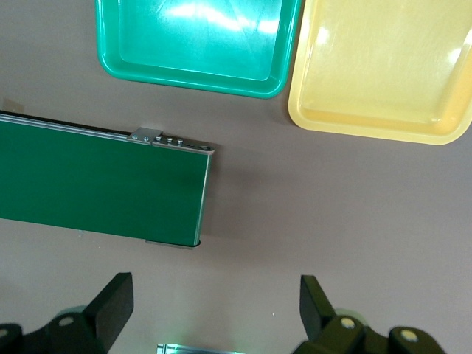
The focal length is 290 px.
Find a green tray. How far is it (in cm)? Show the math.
Location: (195, 44)
Opposite edges: (97, 49), (291, 49)
Apparent span = 291 - 97 = 194 px
True span: about 25.3 cm
Distance = focal length * true span / apparent span = 290 * 25.3 / 194 = 37.8 cm
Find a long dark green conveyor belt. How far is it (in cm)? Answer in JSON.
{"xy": [96, 184], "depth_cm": 39.6}
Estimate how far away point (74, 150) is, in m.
0.38
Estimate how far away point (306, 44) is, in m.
0.36
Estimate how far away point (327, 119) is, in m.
0.41
